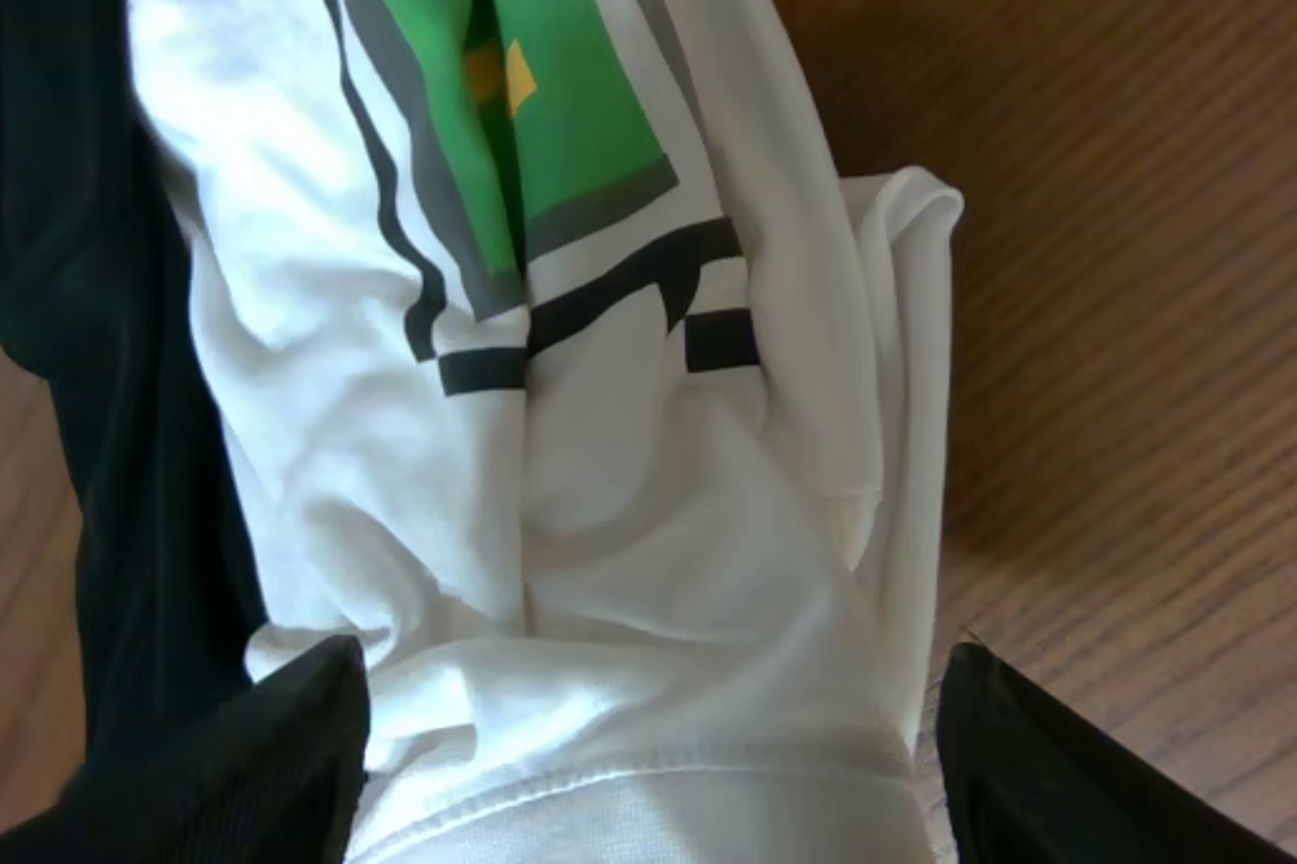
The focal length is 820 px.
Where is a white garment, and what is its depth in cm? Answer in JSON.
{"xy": [615, 550], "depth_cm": 12.0}
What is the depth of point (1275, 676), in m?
0.12
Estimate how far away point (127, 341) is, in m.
0.17
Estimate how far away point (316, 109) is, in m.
0.14
